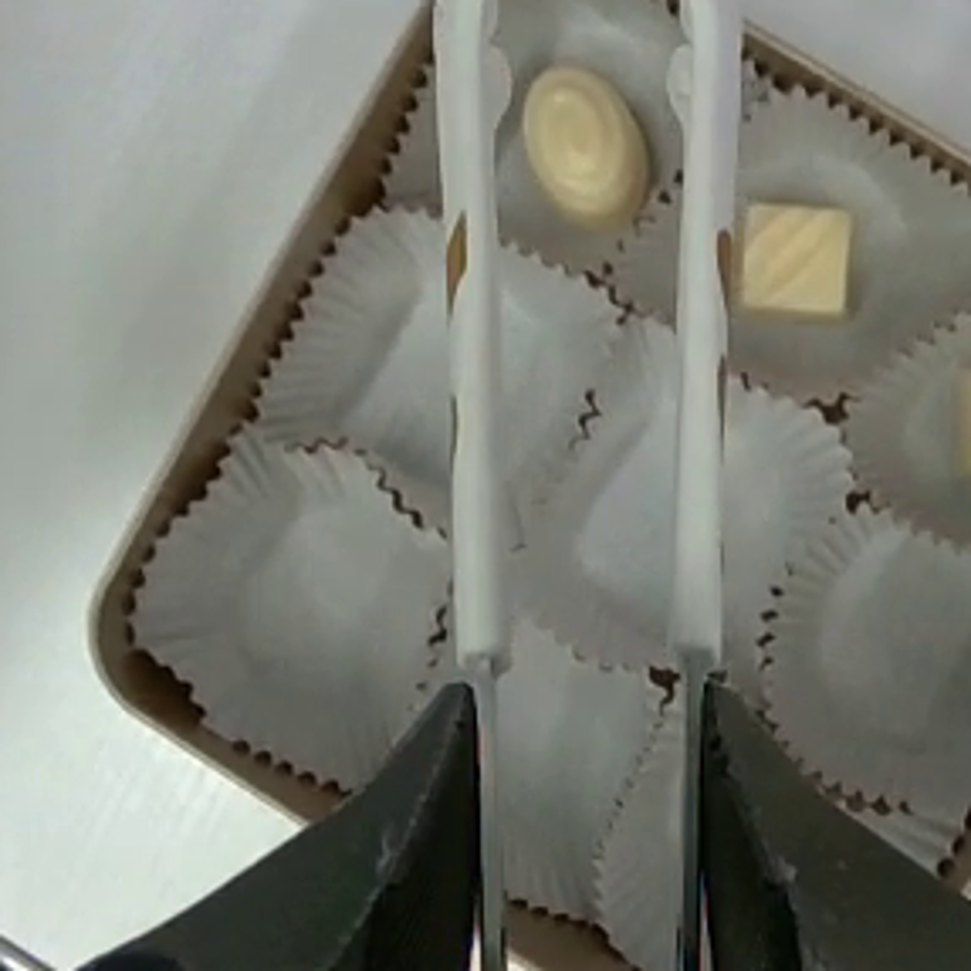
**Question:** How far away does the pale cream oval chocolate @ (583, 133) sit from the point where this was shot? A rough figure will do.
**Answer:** The camera is 29 centimeters from the pale cream oval chocolate @ (583, 133).

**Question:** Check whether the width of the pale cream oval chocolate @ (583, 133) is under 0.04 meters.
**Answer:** Yes

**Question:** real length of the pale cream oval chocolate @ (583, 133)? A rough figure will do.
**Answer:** It's about 4 centimeters long.

